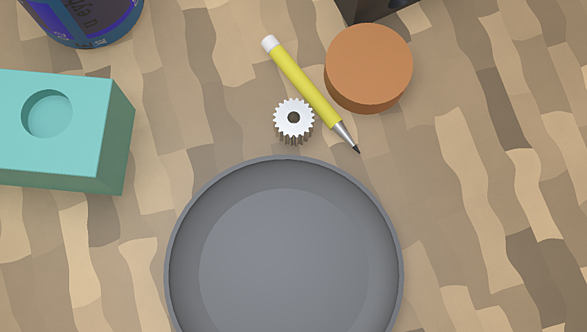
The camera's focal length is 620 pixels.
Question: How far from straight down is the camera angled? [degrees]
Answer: Around 14°

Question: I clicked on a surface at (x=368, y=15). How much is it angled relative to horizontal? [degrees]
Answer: Around 90°

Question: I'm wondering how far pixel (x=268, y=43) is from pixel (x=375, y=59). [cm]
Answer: Around 7 centimeters

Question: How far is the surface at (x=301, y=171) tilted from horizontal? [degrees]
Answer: Around 22°

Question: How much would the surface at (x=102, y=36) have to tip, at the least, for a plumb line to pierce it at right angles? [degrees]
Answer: Around 90°

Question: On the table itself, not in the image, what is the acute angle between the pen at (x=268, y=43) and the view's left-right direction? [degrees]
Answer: Around 52°

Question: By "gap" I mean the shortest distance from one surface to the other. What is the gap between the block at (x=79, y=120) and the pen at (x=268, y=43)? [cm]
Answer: Around 9 centimeters

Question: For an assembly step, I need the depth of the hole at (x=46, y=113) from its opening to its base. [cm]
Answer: Around 1 centimeter

